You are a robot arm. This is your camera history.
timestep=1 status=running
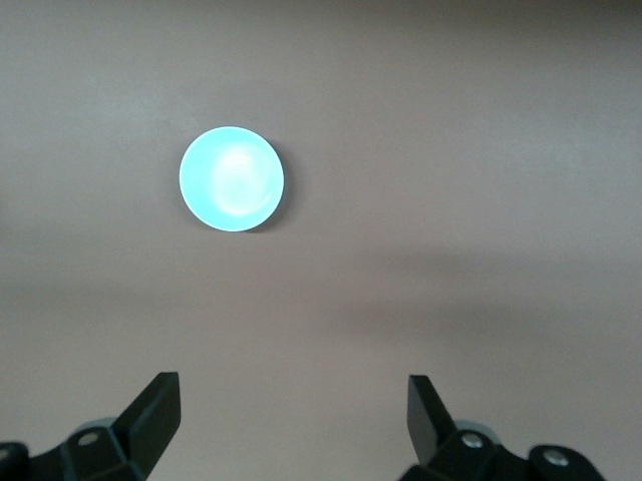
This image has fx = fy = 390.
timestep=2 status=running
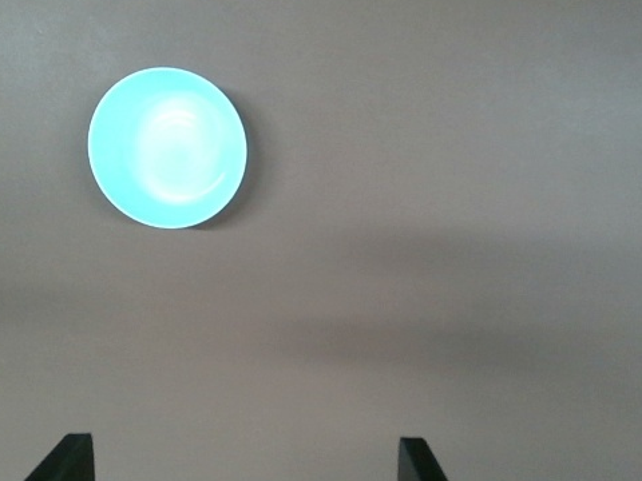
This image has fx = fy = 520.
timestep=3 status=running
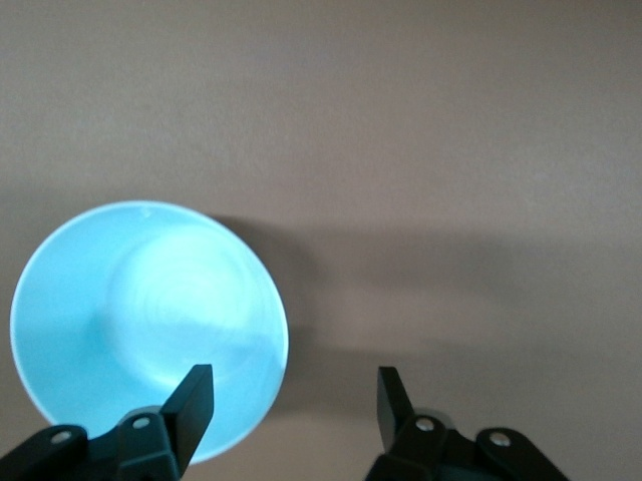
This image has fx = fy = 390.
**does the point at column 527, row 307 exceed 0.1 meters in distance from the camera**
Yes.

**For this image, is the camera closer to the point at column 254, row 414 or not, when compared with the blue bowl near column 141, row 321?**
Yes.

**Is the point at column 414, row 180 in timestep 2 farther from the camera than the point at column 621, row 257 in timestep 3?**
Yes.

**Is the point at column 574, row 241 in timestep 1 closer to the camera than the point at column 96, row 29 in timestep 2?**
No.

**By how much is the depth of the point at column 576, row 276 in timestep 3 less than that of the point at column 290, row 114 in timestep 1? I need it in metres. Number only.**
0.272

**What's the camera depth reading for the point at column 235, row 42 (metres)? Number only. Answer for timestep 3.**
0.194

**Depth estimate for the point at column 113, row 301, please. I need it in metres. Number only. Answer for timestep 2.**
0.449

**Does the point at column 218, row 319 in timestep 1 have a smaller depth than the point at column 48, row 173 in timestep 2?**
No.

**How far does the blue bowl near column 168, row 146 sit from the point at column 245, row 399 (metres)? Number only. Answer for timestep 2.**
0.238

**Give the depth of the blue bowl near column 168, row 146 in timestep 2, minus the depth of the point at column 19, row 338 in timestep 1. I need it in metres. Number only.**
-0.100

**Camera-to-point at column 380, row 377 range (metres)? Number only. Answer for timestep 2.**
0.479

